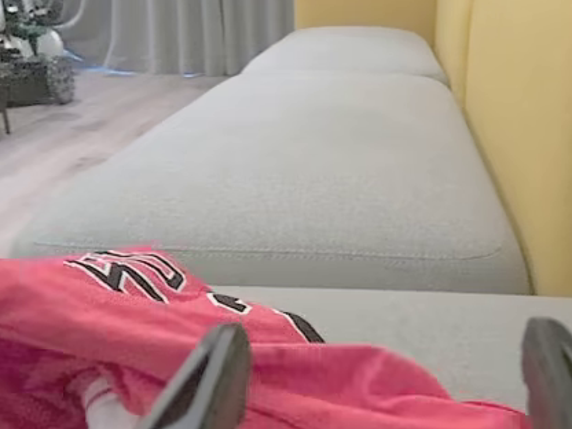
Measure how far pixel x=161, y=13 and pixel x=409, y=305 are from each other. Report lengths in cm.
377

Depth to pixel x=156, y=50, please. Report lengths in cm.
405

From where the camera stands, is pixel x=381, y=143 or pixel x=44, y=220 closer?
pixel x=44, y=220

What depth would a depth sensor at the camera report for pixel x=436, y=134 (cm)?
105

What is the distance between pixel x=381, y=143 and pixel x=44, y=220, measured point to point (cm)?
44

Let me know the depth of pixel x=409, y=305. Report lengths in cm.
48

